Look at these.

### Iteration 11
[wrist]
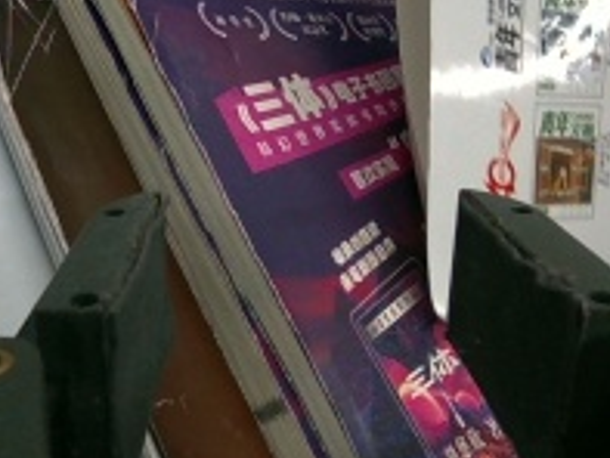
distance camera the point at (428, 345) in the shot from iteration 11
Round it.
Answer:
19cm
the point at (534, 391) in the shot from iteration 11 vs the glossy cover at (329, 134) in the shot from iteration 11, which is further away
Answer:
the glossy cover at (329, 134) in the shot from iteration 11

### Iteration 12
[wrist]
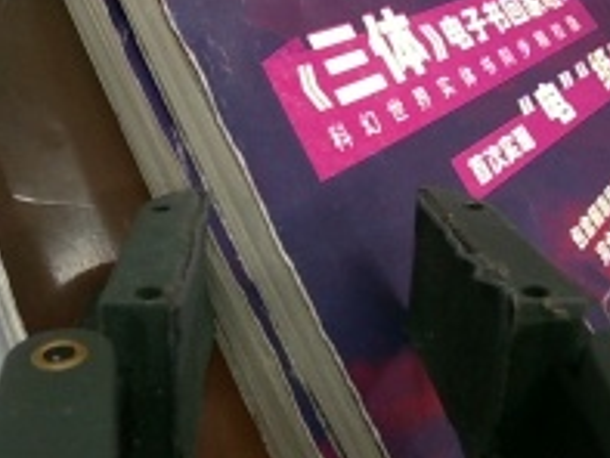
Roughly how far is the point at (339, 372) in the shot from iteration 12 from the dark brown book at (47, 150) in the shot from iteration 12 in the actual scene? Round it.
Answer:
5cm
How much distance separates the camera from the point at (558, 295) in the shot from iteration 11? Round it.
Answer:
8cm
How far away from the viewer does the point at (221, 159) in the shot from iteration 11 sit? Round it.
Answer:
17cm
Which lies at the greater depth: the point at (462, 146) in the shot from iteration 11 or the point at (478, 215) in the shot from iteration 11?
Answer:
the point at (462, 146) in the shot from iteration 11
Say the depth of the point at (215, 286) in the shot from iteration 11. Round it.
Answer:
17cm
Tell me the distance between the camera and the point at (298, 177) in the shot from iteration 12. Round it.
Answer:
10cm
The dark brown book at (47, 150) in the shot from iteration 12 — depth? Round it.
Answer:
9cm
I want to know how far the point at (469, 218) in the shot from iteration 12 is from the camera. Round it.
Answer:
9cm
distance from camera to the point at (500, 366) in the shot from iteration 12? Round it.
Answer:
7cm
